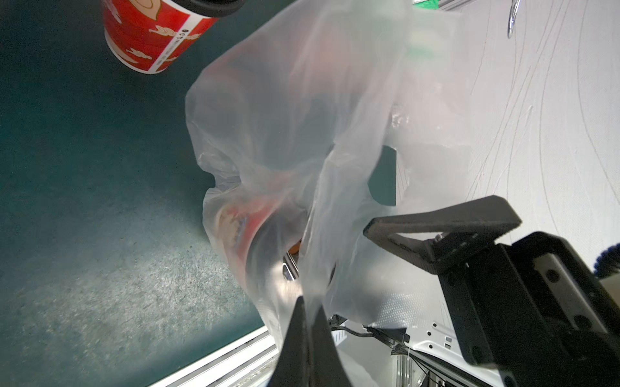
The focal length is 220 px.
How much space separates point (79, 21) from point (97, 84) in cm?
5.3

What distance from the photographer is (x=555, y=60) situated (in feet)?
1.599

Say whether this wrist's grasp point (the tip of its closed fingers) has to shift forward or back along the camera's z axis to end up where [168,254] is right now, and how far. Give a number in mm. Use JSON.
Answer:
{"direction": "forward", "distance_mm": 166}

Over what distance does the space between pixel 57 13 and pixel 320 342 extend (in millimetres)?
327

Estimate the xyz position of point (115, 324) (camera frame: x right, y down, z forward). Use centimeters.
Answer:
(-20.4, 13.6, 23.0)

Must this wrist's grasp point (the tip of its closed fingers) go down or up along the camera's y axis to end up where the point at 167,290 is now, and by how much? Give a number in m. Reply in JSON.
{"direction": "down", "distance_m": 0.066}

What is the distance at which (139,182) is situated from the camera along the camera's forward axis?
0.790 feet

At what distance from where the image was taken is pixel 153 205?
25.0 centimetres

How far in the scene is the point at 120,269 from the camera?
0.232 meters

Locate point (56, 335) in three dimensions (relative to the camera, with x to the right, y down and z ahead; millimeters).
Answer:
(-233, 129, 201)

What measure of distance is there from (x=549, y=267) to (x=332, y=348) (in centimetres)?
13.1

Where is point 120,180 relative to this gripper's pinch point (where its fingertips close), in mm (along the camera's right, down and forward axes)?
(-197, -58, 134)

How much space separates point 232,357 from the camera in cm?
32.1

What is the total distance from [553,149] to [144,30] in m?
0.758

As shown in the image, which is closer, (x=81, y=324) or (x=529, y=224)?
(x=81, y=324)

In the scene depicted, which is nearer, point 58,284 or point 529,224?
point 58,284

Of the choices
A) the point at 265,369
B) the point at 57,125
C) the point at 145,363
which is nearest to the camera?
the point at 57,125

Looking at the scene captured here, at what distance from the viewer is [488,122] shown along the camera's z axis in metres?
0.573

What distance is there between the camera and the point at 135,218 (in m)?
0.239

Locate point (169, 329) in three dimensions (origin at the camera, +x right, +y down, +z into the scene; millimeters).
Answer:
(-169, 162, 265)

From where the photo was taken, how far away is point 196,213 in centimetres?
28.2

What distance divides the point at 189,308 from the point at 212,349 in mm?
72

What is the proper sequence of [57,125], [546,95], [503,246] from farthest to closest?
[546,95] → [57,125] → [503,246]

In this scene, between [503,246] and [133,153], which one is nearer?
[503,246]

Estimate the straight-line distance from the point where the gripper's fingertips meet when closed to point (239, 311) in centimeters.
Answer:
28.3

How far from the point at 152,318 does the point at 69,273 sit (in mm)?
93

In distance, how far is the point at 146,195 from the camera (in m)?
0.246
